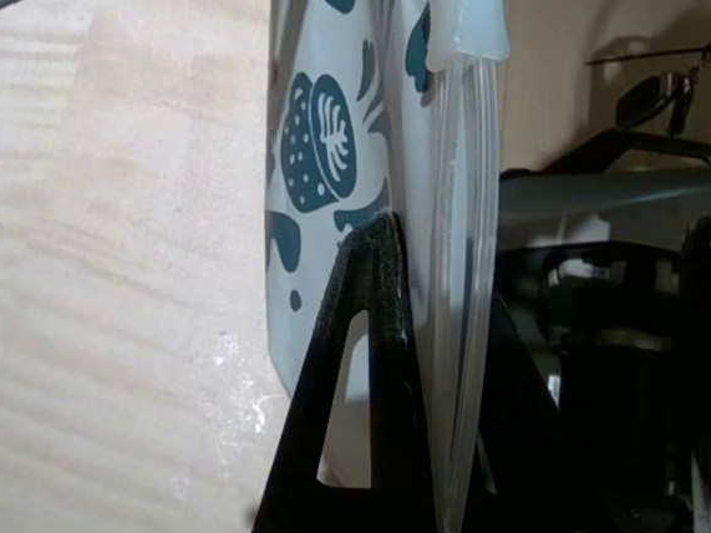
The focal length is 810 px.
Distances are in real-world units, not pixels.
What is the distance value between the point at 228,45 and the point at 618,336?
2.088 feet

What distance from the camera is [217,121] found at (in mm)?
285

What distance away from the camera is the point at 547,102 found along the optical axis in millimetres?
1105

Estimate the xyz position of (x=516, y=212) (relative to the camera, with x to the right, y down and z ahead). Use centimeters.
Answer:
(16.0, -5.5, 81.7)

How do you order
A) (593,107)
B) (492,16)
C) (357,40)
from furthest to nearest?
1. (593,107)
2. (357,40)
3. (492,16)

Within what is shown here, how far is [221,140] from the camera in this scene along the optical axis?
283mm

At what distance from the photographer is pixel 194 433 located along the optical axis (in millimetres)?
259

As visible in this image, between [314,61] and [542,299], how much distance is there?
740 mm

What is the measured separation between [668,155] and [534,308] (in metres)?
0.219

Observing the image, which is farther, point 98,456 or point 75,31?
point 75,31

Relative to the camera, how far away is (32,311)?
0.873 feet

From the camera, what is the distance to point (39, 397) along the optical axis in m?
0.259

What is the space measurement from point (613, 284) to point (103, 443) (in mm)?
706

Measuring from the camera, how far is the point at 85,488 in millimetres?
253

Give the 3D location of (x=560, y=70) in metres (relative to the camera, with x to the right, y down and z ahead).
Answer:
(0.280, -0.268, 1.114)

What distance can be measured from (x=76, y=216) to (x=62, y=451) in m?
0.079

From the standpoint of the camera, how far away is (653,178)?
82.3cm

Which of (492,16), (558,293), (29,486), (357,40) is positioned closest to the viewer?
(492,16)

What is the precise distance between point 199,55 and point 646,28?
977mm

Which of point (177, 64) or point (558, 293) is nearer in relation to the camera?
point (177, 64)

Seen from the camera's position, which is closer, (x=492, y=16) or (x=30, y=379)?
(x=492, y=16)

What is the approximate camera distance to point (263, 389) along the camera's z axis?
0.265 metres

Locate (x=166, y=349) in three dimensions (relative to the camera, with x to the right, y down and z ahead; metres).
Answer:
(-0.062, 0.027, 0.265)
